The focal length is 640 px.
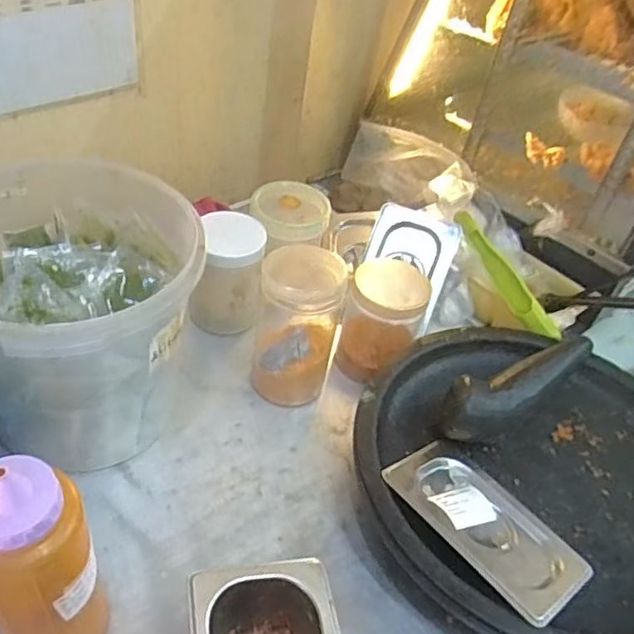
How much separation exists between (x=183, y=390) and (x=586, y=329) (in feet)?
1.857

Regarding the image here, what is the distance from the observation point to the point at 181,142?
1011 mm

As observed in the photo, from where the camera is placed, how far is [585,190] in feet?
2.836

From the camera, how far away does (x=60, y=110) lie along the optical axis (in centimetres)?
83.6

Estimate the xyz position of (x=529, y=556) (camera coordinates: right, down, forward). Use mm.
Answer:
(191, 218, 594)

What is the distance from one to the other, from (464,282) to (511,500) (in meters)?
0.322

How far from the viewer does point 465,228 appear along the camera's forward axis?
0.870 meters

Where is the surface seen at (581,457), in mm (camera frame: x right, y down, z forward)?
(283, 152, 715)

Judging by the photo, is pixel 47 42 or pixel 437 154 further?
pixel 437 154

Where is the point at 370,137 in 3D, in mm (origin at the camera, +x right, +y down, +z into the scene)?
(81, -278, 1008)

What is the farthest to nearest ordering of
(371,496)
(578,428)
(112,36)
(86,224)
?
(112,36) > (578,428) > (86,224) > (371,496)

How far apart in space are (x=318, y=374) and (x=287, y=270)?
0.511 feet

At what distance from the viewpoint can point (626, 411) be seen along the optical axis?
0.745 meters

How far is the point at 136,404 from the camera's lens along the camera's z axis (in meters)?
0.606

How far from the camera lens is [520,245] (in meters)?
0.890

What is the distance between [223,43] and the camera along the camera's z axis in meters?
0.959

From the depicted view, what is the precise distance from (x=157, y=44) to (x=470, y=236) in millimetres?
502

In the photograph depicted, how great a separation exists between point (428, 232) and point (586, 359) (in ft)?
0.821

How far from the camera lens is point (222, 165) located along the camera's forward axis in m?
1.112

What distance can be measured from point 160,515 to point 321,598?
0.207 m

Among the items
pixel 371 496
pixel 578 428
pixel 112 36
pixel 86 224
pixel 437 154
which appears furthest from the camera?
pixel 437 154

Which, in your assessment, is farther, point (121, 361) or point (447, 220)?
point (447, 220)

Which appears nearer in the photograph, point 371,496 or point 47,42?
point 371,496
